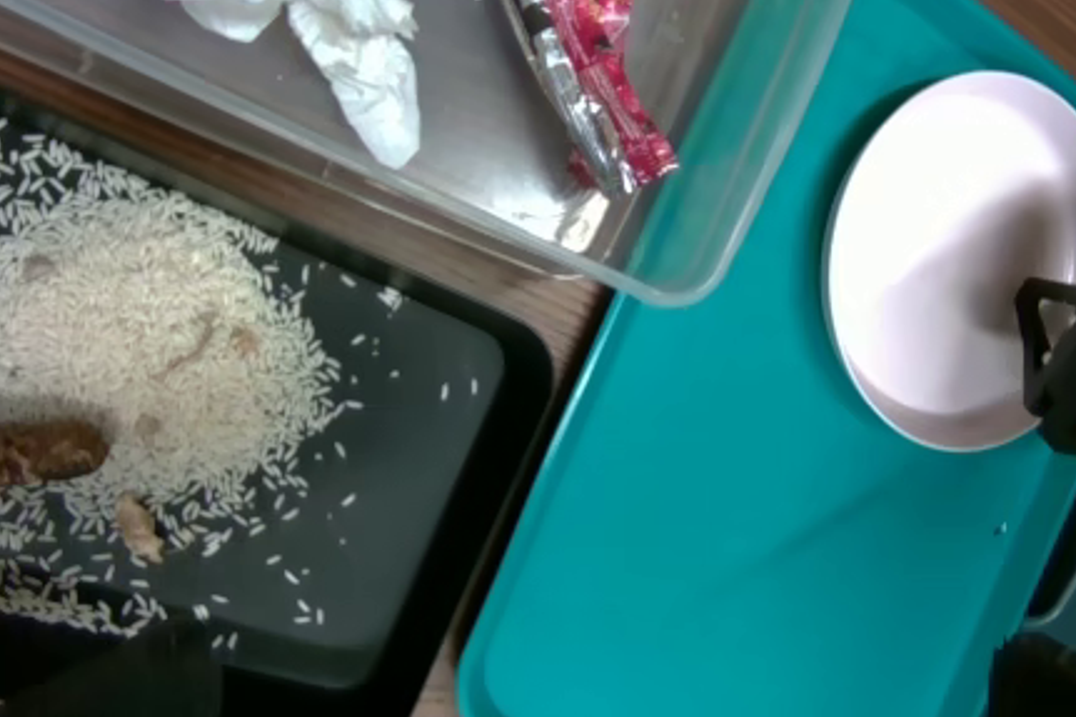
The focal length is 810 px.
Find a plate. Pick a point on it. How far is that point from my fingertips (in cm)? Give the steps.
Where the fingertips would meet: at (600, 664), depth ≈ 9.5 cm
Plate: at (979, 201), depth ≈ 41.2 cm
Ahead = object depth − fingertip depth = 41.2 − 9.5 = 31.7 cm
Right of the fingertips ≈ 19.0 cm
Down from the fingertips ≈ -12.3 cm
Straight-line distance = √(ahead² + right² + down²) = √(31.7² + 19.0² + (-12.3)²) = 39.0 cm
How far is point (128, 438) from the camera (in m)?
0.295
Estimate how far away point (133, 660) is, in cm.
8.0
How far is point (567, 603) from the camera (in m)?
0.370
